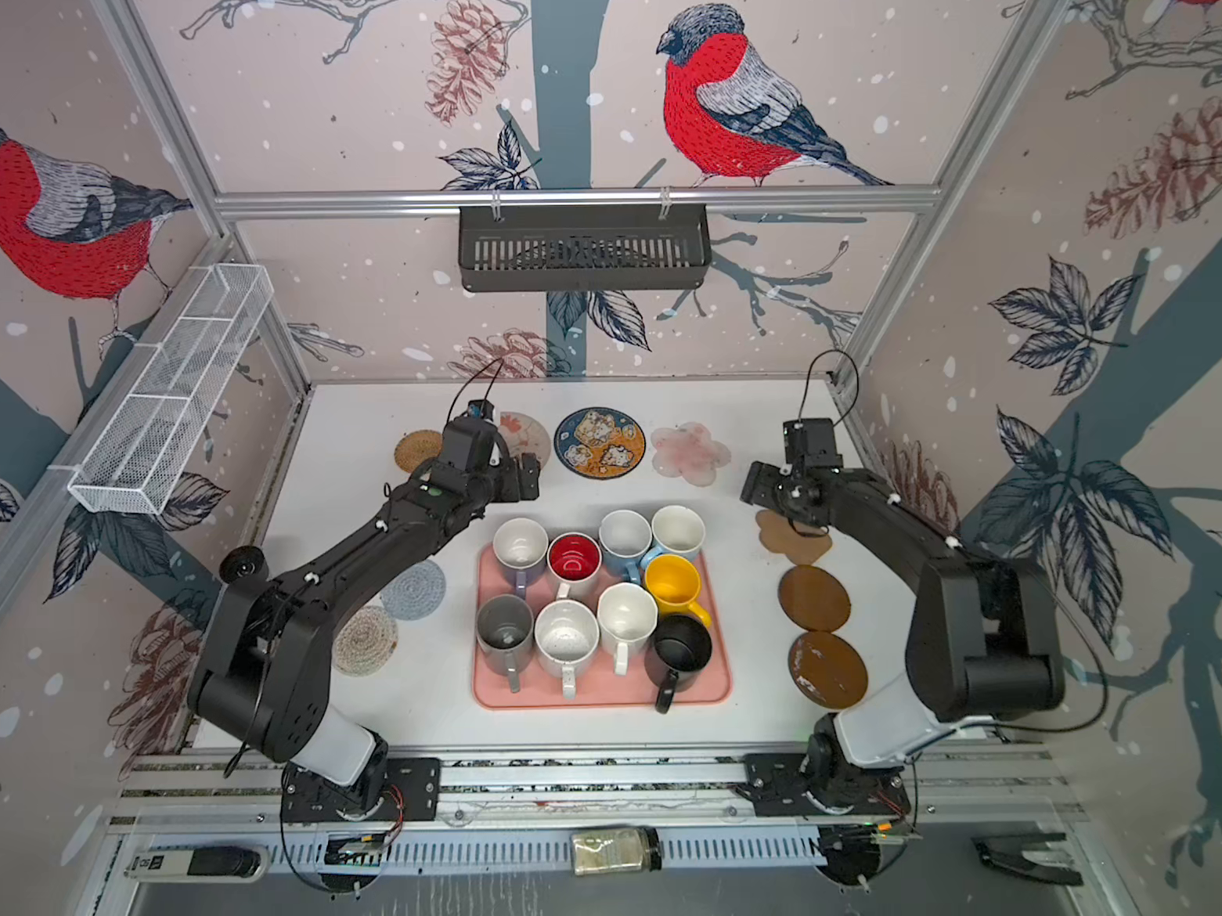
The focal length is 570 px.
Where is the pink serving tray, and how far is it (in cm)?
(655, 637), 78.1 cm
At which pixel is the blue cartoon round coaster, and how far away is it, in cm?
(603, 441), 113.0 cm
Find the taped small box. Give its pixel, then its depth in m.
(594, 850), 0.672 m
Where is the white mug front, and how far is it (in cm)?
(567, 632), 87.0 cm
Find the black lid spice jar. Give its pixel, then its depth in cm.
(237, 566), 83.4 cm
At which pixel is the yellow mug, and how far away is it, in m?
(672, 582), 0.903 m
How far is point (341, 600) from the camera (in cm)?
48.5
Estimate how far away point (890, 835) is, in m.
0.70
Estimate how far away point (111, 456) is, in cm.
69.4
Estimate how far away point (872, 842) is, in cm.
70.7
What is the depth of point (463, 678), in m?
0.84
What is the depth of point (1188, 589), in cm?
58.4
